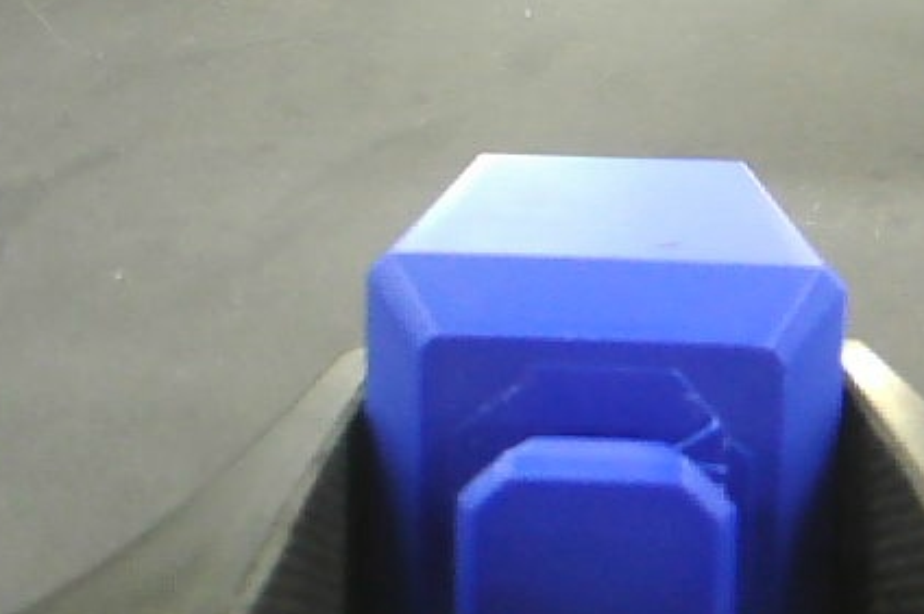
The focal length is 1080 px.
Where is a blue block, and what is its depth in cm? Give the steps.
Position in the image: (641, 301)
Endpoints: (368, 428), (832, 440)
Span in the image = sqrt((832 - 368)^2 + (440 - 428)^2) = 464 px
Real span ≈ 4.4 cm
Depth = focal length * real span / span in the image = 1080 * 4.4 / 464 = 10.2 cm
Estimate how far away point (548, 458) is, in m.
0.09
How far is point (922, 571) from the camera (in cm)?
8.5
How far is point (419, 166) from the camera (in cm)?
69.8
